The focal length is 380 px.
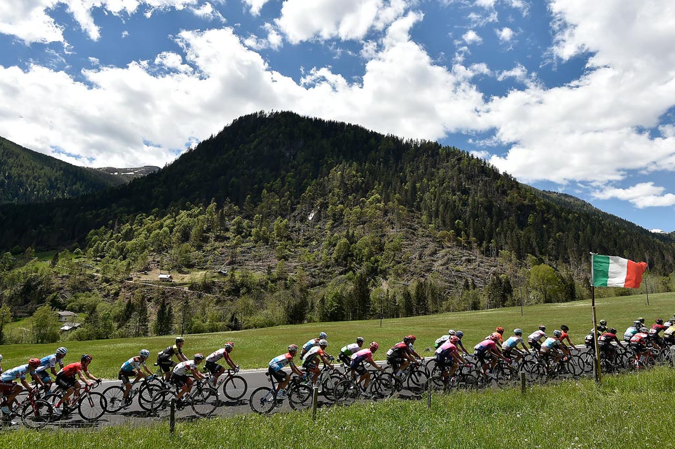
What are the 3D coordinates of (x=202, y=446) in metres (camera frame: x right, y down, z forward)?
(-3.48, 5.78, 9.79)

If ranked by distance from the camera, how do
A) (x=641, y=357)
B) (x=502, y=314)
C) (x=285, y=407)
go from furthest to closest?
(x=502, y=314) → (x=641, y=357) → (x=285, y=407)

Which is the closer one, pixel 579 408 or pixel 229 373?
pixel 579 408

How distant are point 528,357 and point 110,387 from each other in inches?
720

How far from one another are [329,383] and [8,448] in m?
9.90

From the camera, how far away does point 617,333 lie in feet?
117

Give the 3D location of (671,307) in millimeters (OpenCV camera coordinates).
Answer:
(46961, 11832, 52706)

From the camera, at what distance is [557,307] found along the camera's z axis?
74.2 meters

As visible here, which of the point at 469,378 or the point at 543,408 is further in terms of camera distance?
the point at 469,378

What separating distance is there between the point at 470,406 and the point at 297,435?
6.17 metres

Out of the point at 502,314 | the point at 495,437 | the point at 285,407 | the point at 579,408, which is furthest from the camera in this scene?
the point at 502,314

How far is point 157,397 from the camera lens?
47.1ft

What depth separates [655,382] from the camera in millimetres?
14399

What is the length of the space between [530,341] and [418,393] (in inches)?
257

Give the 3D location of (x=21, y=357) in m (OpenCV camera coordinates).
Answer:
(-27.97, 11.92, 33.76)

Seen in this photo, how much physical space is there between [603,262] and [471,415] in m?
8.75

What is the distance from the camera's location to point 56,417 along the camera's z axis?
13472 mm

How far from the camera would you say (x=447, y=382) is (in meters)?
15.5

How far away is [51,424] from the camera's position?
13095 mm

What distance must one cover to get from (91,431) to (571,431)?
13.9 m

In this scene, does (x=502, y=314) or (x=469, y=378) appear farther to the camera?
(x=502, y=314)

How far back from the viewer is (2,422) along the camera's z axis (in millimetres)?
13003

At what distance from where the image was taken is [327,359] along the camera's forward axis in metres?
14.9
